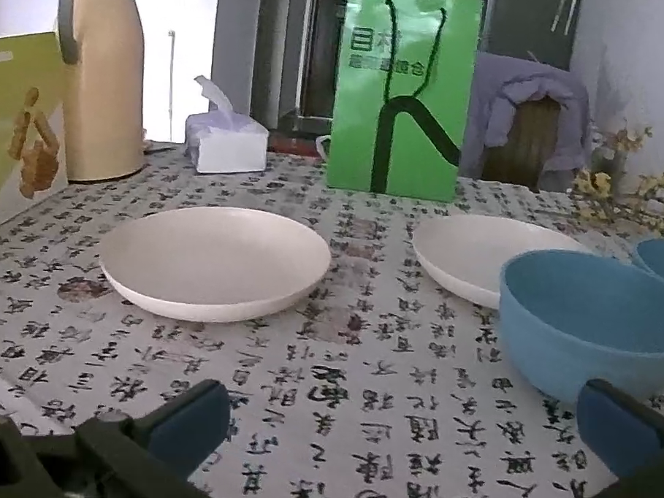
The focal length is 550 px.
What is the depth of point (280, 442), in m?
0.298
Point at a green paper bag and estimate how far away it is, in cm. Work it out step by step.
Location: (407, 44)
Edges: (336, 84), (468, 101)
Apparent span = √((468 - 336)² + (101 - 84)²) = 133 px
Physical span ≈ 17.5 cm
Depth = focal length × physical span / apparent span = 550 × 17.5 / 133 = 72.4 cm
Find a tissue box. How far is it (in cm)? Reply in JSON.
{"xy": [225, 140], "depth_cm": 72.5}
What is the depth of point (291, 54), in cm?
452.4
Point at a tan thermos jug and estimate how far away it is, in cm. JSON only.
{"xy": [99, 25], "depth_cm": 57.8}
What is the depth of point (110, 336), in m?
0.360
